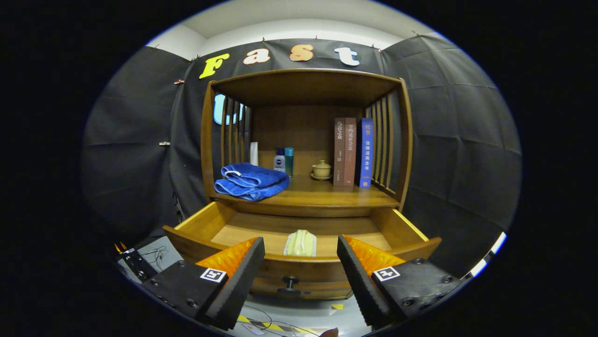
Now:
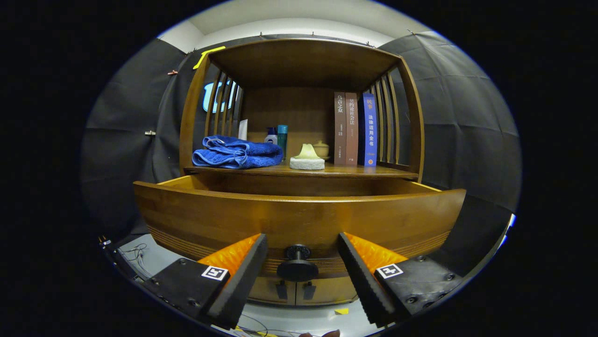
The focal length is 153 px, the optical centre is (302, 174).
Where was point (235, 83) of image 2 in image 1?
[243, 105]
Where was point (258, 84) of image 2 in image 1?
[265, 103]
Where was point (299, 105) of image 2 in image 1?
[304, 124]
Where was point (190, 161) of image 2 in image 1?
[213, 189]
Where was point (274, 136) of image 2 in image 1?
[282, 157]
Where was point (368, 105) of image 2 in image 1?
[366, 131]
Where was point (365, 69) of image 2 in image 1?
[365, 92]
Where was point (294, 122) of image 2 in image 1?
[300, 140]
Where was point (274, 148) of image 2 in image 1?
[281, 176]
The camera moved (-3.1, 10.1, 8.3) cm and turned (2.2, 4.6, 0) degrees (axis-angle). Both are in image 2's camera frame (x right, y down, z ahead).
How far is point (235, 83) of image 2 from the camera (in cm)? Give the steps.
Same point in image 1: (243, 105)
Lens distortion: too large to triangulate
Depth by eye: about 45.7 cm
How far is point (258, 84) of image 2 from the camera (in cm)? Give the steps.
Same point in image 1: (265, 103)
Lens distortion: too large to triangulate
Depth by eye: about 51.9 cm
